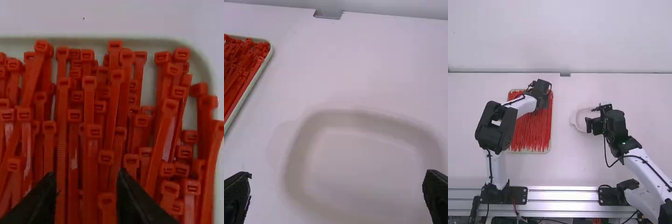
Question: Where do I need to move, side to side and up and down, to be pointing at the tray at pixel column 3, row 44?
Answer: Left 65 mm and up 59 mm.

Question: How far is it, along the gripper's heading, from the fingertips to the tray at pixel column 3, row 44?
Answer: 80 mm.

